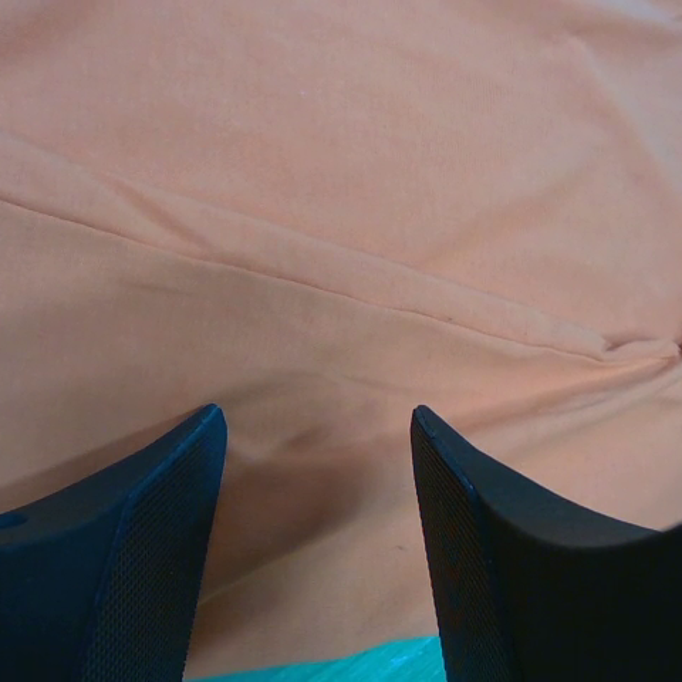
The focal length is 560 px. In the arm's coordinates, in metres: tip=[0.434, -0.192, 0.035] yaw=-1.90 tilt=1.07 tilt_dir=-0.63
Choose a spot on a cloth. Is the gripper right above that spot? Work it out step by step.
Cloth: at (320, 219)
Spot straight below the gripper: (288, 417)
Error right in the image ~ 0.010 m
Error up in the image ~ 0.061 m
Image right, in the arm's axes = (cos(yaw), sin(yaw)) = (cos(-1.90), sin(-1.90)) = (-0.323, -0.946)
Image up, in the arm's axes = (-sin(yaw), cos(yaw)) = (0.946, -0.323)
Move = error right * image right + error up * image up = 0.010 * (-0.323, -0.946) + 0.061 * (0.946, -0.323) = (0.054, -0.029) m
Target = tip + move = (0.434, -0.192) + (0.054, -0.029) = (0.488, -0.221) m
Distance to move = sqrt(0.054**2 + (-0.029)**2) = 0.061 m
Lined up (within 0.02 m)? 0.061 >= 0.02, so no
